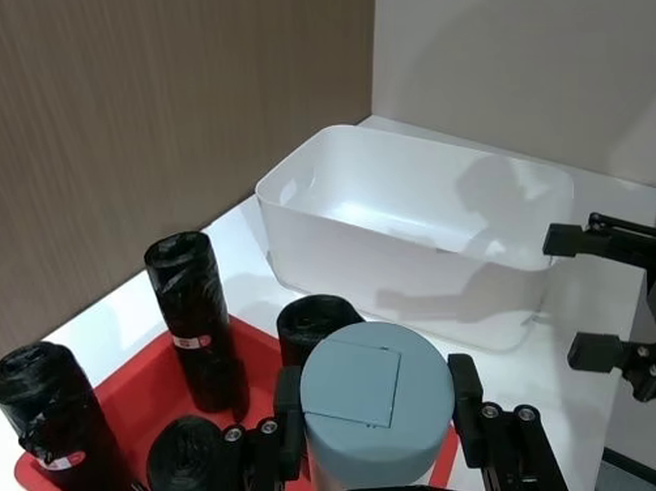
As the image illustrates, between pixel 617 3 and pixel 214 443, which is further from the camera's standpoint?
pixel 617 3

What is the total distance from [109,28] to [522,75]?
570 mm

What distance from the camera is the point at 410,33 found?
812mm

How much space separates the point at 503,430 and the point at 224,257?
502 millimetres

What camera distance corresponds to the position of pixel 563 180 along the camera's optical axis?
540mm

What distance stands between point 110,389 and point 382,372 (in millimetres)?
287

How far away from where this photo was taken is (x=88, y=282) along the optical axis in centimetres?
55.2

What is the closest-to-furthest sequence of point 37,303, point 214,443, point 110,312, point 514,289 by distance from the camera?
point 214,443 → point 514,289 → point 37,303 → point 110,312

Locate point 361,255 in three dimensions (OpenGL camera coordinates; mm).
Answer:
(32, -9, -485)

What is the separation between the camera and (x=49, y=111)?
17.75 inches

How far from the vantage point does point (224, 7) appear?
0.566 metres

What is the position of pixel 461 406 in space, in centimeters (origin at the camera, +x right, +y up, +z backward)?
(4.3, -5.1, -16.4)

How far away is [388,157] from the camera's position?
632 mm

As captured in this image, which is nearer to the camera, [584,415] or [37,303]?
[584,415]

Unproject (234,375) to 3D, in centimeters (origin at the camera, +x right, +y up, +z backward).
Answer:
(-7.6, -10.7, -43.6)

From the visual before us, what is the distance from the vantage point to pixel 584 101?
71.5cm

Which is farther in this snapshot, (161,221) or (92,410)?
(161,221)

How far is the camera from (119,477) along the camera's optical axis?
366mm

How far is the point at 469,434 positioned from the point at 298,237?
36.7 centimetres

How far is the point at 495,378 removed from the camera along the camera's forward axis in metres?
0.472

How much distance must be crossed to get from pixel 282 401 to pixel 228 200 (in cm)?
54.5

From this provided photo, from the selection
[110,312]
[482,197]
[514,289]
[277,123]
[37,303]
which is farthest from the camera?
[277,123]

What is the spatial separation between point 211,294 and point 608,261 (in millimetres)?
472
